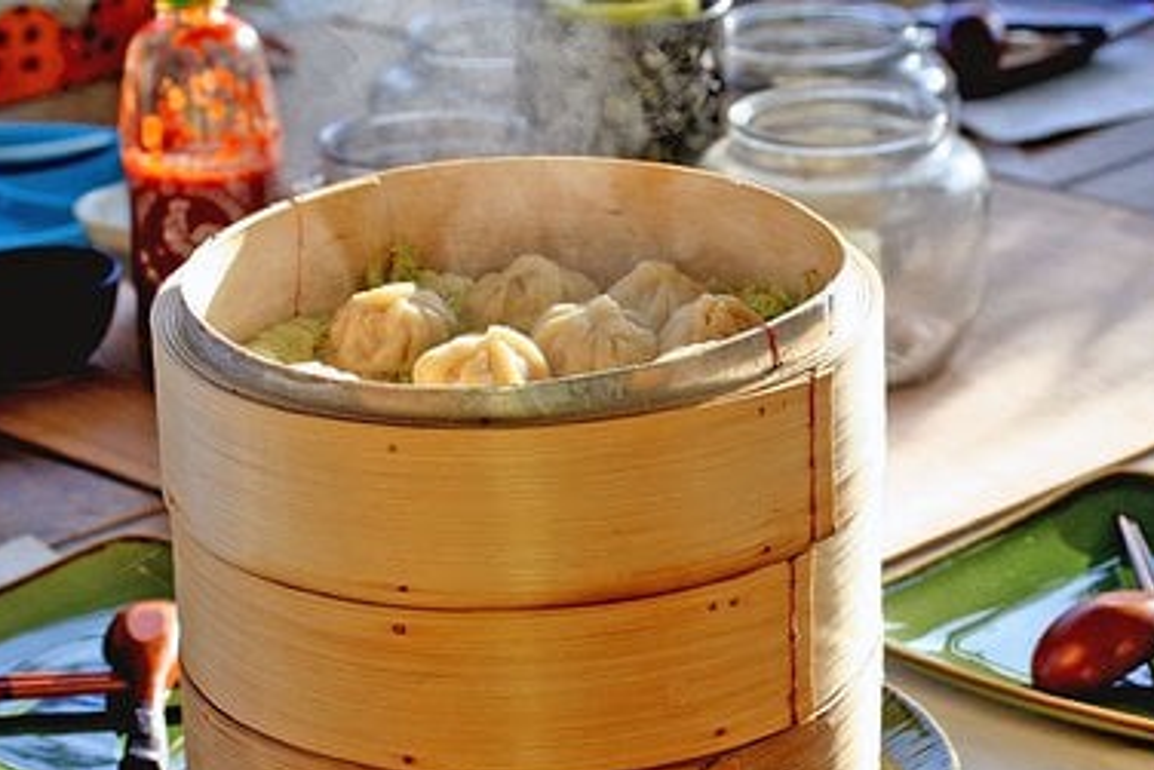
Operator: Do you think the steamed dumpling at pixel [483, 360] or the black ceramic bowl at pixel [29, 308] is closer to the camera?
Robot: The steamed dumpling is closer.
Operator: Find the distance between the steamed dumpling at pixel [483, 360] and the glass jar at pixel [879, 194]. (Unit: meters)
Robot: My estimate is 0.540 meters.
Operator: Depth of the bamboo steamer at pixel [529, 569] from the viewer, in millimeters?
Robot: Depth: 1281 millimeters.
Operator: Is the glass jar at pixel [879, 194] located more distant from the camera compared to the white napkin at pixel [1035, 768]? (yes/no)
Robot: yes
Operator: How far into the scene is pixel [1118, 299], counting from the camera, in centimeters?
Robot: 197.4 centimeters from the camera.
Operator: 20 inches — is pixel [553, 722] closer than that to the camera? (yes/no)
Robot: no
